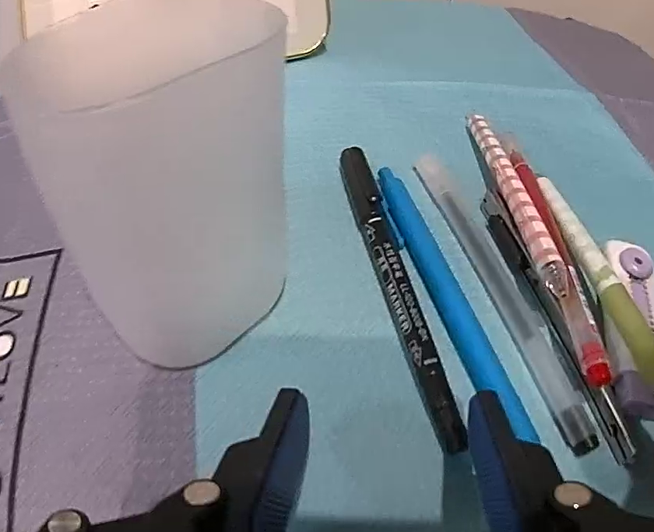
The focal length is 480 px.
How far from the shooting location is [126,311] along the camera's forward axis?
0.126 metres

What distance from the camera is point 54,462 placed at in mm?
122

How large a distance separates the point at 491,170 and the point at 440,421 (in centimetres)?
12.4

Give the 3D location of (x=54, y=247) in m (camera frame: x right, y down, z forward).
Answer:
(-0.117, -0.009, 0.179)

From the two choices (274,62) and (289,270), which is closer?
(274,62)

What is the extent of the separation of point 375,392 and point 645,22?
0.736m

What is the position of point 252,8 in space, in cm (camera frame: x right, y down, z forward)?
(-2.2, -6.7, 11.2)

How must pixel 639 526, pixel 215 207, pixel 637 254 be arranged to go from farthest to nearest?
pixel 637 254, pixel 215 207, pixel 639 526

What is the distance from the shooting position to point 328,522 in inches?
4.57

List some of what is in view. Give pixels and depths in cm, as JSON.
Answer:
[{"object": "cup", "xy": [152, 178], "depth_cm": 9.4}]

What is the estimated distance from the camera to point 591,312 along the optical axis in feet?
0.496

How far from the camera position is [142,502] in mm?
117

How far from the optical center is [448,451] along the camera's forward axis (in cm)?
13.0

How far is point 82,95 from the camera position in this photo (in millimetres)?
117

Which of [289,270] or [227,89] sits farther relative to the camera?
[289,270]

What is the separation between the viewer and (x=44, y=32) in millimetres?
105

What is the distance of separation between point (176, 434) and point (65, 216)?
0.231 ft
